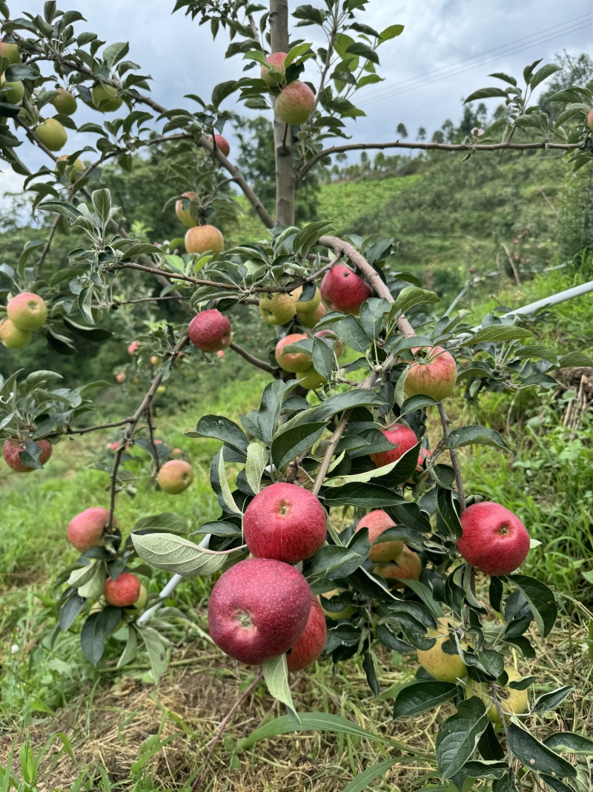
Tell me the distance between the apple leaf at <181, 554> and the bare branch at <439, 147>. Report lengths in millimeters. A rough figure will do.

They're about 878 millimetres apart.

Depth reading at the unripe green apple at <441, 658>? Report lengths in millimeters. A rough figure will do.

Approximately 666 millimetres.

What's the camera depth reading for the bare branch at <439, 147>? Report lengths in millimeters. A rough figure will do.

Maybe 1035 millimetres.

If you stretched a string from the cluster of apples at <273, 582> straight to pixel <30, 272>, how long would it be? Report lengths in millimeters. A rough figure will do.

Straight line: 955 millimetres.

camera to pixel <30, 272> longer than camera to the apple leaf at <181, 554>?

yes

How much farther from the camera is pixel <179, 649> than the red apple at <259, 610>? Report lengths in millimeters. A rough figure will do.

Around 809 millimetres, I think.

